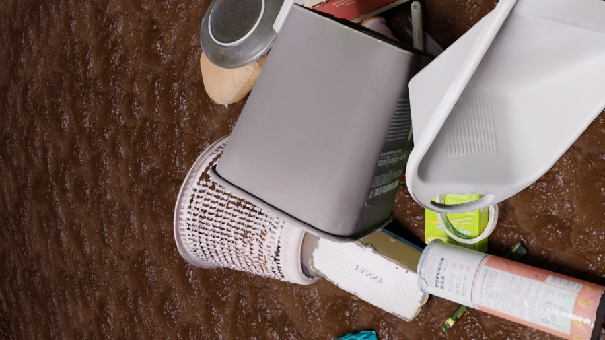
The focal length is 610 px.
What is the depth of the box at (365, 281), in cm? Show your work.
Endpoints: (303, 241), (423, 304)
Physical size ~ 18.6 cm
Size in the image = sqrt((423 - 303)**2 + (304 - 241)**2) = 136 px
Distance from the camera = focal length * physical size / size in the image = 610 * 18.6 / 136 = 83.4 cm
